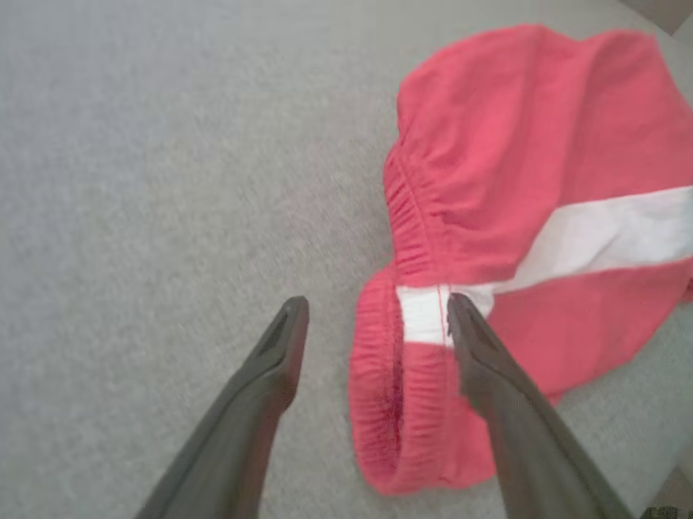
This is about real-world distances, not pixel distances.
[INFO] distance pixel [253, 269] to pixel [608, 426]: 0.188m.
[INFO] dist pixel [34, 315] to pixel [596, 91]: 0.248m.
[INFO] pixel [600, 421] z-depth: 0.165m.
